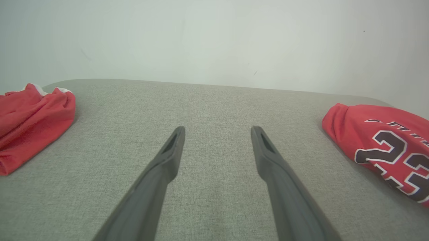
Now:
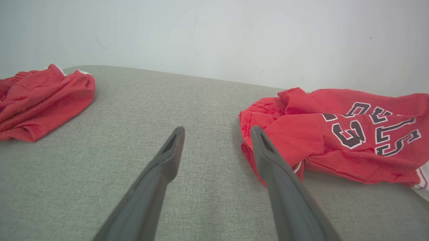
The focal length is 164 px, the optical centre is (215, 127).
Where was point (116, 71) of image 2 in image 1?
[100, 85]
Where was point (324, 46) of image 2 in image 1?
[317, 42]
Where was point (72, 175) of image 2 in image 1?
[49, 212]
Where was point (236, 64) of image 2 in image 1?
[228, 67]
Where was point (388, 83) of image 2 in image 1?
[383, 75]
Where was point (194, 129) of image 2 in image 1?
[184, 146]
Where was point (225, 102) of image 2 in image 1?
[218, 110]
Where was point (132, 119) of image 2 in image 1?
[117, 139]
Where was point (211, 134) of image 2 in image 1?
[204, 150]
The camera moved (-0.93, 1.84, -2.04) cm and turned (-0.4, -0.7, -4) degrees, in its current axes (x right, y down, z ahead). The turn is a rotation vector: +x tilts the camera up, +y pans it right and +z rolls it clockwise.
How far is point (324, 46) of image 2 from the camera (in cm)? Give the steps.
Same point in image 1: (317, 42)
Lens distortion: too large to triangulate
Depth ≈ 59.3 cm
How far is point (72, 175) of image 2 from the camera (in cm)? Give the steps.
Same point in image 1: (49, 212)
Lens distortion: too large to triangulate
Depth ≈ 17.2 cm
